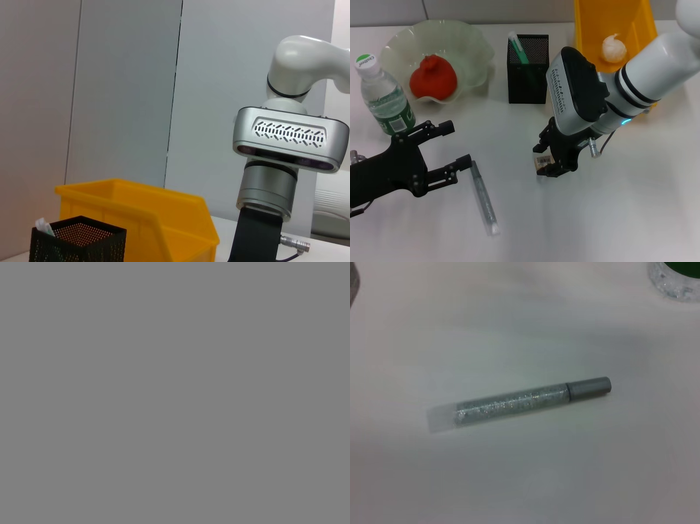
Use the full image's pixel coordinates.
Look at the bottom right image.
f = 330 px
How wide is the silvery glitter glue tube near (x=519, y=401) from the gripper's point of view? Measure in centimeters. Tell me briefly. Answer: 1.6 centimetres or so.
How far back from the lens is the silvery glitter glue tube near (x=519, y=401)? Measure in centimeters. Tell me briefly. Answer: Depth: 22.8 centimetres.
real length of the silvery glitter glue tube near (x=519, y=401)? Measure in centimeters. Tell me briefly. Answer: Around 13.3 centimetres long.
